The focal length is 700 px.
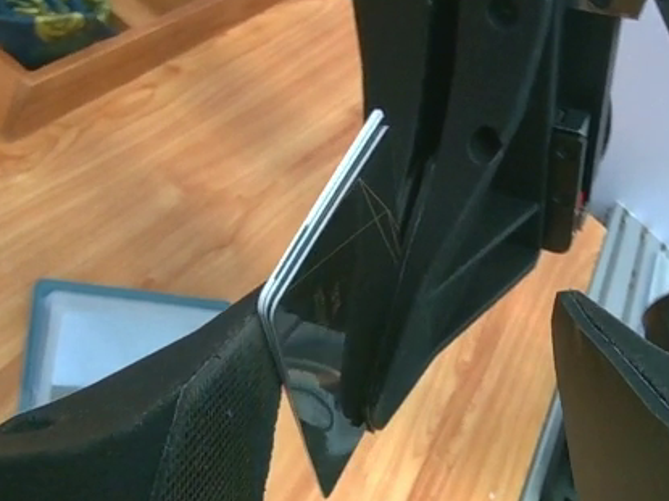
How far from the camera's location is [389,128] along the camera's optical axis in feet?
0.603

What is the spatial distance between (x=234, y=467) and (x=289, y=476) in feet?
0.969

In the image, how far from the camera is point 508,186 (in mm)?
203

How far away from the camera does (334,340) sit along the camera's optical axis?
0.173 meters

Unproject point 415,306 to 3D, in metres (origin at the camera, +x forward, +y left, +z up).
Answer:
(0.182, -0.021, -0.015)

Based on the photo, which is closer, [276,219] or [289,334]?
[289,334]

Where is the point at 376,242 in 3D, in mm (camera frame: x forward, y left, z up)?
(174, -11, 2)

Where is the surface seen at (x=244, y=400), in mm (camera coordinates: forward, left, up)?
(107, 13, -22)

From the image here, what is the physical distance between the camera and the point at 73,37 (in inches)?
15.60

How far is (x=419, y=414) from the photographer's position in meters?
0.446

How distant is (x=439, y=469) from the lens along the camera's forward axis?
0.430 meters

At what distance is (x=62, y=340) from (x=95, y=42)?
0.589ft

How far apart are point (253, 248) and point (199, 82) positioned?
143mm

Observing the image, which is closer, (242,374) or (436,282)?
(242,374)

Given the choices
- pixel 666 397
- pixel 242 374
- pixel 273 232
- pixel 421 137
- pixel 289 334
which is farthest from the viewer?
pixel 273 232

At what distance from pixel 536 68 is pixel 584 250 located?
0.533 m

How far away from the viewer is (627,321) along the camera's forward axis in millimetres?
627

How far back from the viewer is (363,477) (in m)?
0.402

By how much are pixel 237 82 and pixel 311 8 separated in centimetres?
16.0

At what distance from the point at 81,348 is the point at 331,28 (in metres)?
0.414

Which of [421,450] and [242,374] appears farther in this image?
[421,450]

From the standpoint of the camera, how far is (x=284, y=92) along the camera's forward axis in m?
0.560

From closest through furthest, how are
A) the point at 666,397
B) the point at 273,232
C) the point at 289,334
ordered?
the point at 666,397
the point at 289,334
the point at 273,232
